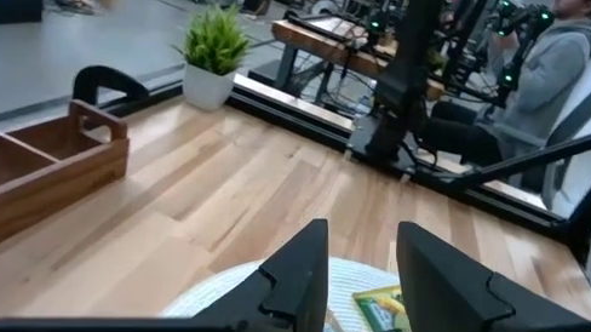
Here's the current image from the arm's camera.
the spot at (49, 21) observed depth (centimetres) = 326
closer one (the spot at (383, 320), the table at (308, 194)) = spot at (383, 320)
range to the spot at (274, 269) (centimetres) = 7
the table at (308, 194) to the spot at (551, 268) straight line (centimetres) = 39
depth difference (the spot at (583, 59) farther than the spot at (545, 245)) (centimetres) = 88
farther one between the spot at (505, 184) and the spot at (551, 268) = spot at (505, 184)
